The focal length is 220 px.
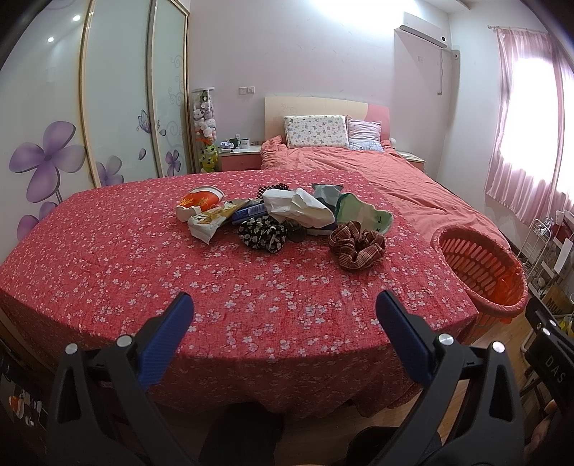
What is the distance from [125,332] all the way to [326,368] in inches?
9.18

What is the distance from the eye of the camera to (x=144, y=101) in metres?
1.153

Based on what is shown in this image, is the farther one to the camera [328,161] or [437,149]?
[437,149]

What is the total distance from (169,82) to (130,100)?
0.658m

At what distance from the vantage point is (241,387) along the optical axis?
0.219 m

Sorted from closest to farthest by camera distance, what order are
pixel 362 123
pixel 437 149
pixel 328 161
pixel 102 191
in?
1. pixel 102 191
2. pixel 328 161
3. pixel 362 123
4. pixel 437 149

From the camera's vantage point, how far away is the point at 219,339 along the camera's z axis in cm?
20.1

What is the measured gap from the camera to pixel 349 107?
2.062 meters

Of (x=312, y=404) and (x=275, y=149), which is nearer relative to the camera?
(x=312, y=404)

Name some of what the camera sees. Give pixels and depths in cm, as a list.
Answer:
- blue packet (248, 212): 34.4 cm
- black floral scrunchie (264, 233): 31.3 cm
- crumpled snack wrapper (210, 220): 34.6 cm
- white crumpled paper (296, 208): 32.5 cm
- pale green bag (362, 215): 36.0 cm
- plaid scrunchie (357, 246): 31.2 cm

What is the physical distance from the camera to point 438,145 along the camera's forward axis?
239.4 cm

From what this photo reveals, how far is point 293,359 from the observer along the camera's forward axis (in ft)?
0.624

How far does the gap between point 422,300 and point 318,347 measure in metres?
0.156

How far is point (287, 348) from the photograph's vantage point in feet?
0.649

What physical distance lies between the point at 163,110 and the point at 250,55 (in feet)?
3.602

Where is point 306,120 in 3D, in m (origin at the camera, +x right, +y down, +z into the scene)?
(0.210, -1.150, 2.008)

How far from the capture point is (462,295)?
0.237 m

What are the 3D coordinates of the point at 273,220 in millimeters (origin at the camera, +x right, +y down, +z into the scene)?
(-18, -22, 332)
